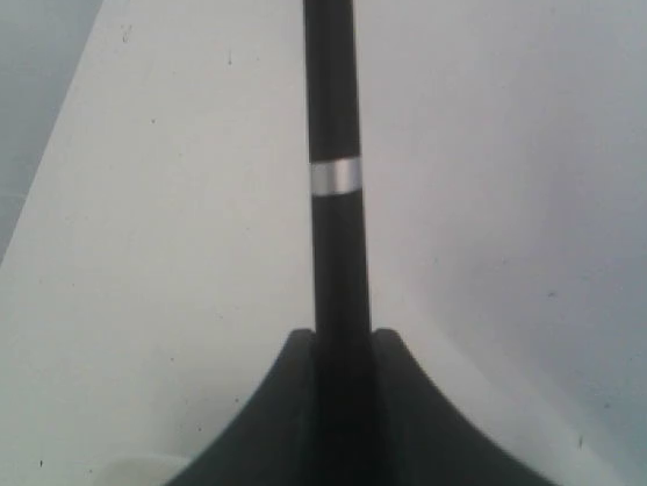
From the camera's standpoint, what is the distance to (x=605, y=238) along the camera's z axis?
0.386ft

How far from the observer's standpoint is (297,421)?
8.7cm

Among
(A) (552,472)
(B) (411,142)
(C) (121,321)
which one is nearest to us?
(A) (552,472)

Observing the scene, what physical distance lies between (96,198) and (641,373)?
247 mm

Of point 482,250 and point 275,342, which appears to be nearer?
point 482,250

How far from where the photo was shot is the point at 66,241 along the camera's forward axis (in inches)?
11.81

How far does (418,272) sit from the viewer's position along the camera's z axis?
14.8cm

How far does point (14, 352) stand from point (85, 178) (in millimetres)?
113

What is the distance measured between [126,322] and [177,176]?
68 mm

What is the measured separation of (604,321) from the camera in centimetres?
11.6

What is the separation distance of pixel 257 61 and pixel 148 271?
0.099 metres

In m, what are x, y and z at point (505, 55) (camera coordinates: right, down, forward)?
(0.044, -0.045, 0.137)

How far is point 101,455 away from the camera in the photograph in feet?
0.817

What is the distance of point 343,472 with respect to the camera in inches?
4.08

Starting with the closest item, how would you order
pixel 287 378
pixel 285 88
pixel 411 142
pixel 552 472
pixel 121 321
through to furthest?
pixel 287 378 < pixel 552 472 < pixel 411 142 < pixel 285 88 < pixel 121 321

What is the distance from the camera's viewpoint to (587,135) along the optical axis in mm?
122

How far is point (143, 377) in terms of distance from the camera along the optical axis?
9.26 inches

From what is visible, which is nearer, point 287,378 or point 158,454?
point 287,378

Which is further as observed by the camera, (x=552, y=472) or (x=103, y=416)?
(x=103, y=416)

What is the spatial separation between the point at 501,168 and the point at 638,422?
6.0cm

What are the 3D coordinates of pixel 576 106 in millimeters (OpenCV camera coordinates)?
(55, -30, 124)

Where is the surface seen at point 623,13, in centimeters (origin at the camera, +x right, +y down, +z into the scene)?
(6.3, -4.8, 11.9)

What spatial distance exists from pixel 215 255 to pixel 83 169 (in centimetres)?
12.8
